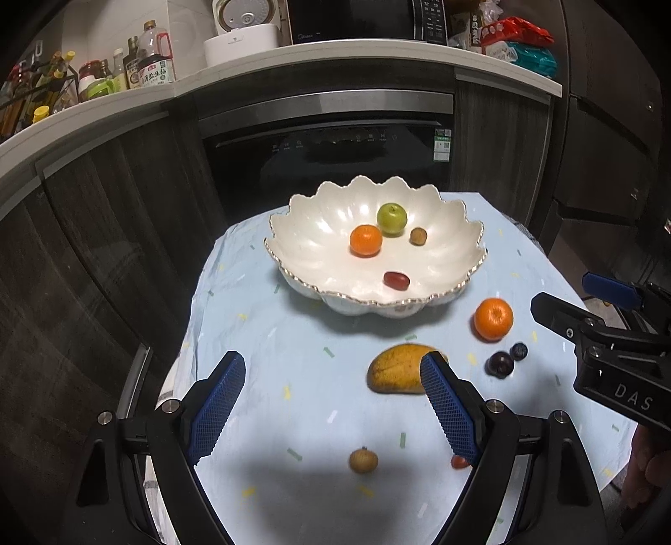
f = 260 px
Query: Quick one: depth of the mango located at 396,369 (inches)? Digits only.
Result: 8.4
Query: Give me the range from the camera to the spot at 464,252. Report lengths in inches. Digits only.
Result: 12.0
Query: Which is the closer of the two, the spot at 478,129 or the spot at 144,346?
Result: spot at 144,346
